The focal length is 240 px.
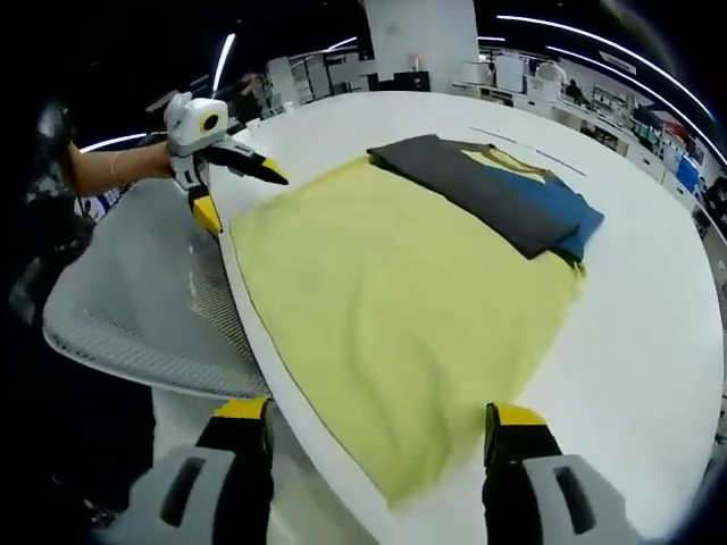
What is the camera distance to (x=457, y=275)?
0.18 m

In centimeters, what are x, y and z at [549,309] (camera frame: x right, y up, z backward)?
(13.3, -1.2, -14.8)

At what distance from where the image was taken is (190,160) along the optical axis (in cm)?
19.2

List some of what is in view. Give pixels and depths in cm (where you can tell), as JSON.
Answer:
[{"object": "chair", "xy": [138, 318]}, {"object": "garment", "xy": [487, 193], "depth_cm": 24.2}]

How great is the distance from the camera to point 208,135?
7.69 inches

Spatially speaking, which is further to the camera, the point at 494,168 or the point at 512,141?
the point at 512,141

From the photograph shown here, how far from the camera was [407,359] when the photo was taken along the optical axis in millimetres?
146

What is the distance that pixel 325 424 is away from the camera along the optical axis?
12.8 cm

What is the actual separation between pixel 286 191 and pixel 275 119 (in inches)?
47.84

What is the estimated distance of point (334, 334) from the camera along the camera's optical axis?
0.16m

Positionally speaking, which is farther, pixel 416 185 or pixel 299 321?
pixel 416 185

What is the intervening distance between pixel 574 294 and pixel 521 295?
0.06 metres

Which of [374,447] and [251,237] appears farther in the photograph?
[251,237]

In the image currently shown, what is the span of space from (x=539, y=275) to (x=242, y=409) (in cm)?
22.2

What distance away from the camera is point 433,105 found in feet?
2.19

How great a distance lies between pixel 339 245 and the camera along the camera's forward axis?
221 millimetres

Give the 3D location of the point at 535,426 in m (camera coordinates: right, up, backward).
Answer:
(0.067, -0.056, -0.073)

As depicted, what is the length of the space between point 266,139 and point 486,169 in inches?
30.13
